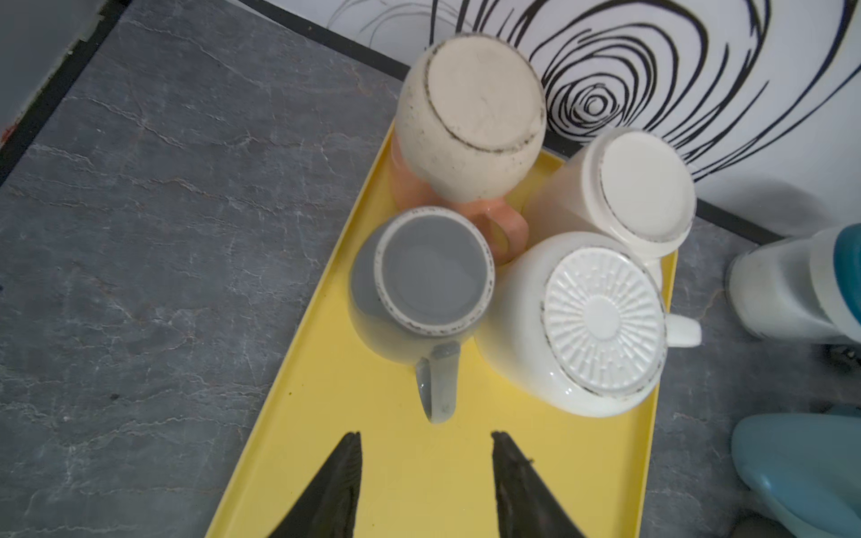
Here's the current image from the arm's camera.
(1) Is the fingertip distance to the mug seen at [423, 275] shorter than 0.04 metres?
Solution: no
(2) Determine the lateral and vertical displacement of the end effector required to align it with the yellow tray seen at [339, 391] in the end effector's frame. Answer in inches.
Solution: 2.3 inches to the left and 2.7 inches down
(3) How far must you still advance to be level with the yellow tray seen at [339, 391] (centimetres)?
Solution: 8.8 centimetres
